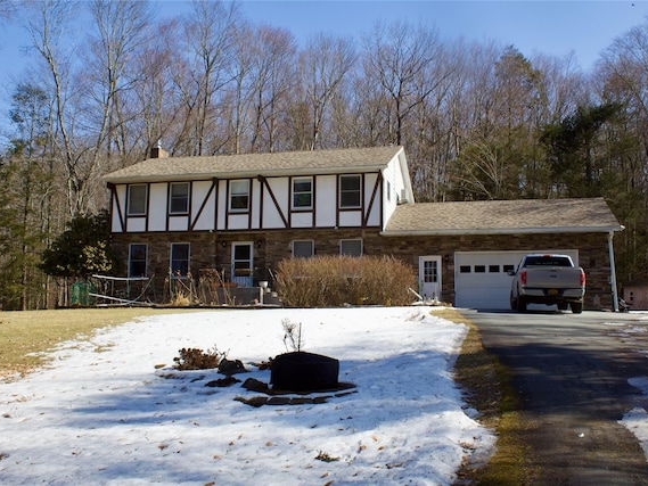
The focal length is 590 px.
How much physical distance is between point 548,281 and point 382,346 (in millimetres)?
8773

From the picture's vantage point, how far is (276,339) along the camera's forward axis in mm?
10379

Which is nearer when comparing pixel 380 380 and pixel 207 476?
pixel 207 476

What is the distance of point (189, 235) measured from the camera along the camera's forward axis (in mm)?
25591

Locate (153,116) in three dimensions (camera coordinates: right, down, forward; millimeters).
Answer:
(-11033, -8165, 37898)

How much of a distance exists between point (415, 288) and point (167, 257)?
11.0 metres

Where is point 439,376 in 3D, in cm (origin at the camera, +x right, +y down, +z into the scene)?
(138, 160, 702)

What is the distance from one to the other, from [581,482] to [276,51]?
3949cm

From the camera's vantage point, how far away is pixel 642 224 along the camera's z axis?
108 feet

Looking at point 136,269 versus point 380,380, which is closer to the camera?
point 380,380

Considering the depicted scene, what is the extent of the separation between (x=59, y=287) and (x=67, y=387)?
91.2 ft

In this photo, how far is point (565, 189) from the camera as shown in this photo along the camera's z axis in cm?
3384

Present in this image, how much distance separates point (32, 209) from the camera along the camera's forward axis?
31.6 metres

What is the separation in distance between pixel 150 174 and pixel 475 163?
18285 mm

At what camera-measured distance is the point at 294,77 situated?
40.3 meters

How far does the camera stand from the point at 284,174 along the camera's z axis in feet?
81.2

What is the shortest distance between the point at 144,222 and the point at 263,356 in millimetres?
18633

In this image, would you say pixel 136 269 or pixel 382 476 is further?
pixel 136 269

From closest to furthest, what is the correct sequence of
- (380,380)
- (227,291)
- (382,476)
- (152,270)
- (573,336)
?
1. (382,476)
2. (380,380)
3. (573,336)
4. (227,291)
5. (152,270)

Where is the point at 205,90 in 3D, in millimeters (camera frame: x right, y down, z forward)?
(-7656, -9865, 37913)

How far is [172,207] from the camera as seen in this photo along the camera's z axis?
85.0 feet

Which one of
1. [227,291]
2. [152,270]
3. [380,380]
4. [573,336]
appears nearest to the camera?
[380,380]

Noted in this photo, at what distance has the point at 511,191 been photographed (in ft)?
112
